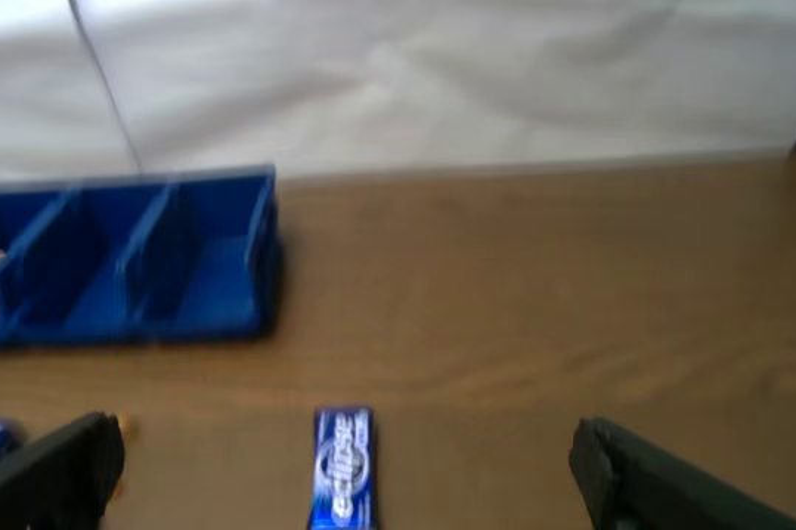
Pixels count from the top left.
Question: Is the tray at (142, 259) beyond where the jaws end up after a 50 centimeters advance along their pointing direction?
Answer: no

Question: Test item: indicate whether the tray is located left or right of the gripper. Reply in plain English.
Answer: To grasp the tray, the jaws have to slide left.

